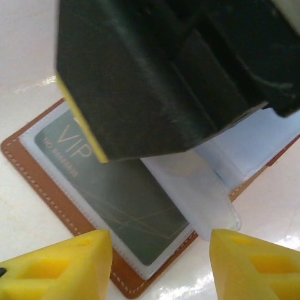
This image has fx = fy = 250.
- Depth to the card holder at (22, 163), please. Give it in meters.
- About 0.132 m.
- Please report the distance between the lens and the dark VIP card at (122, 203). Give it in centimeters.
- About 13.0 cm.
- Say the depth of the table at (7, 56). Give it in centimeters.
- About 14.1 cm.
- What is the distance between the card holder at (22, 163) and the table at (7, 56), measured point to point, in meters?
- About 0.063 m.
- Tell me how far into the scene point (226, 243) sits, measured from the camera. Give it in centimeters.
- About 7.4 cm.
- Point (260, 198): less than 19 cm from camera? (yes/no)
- Yes.
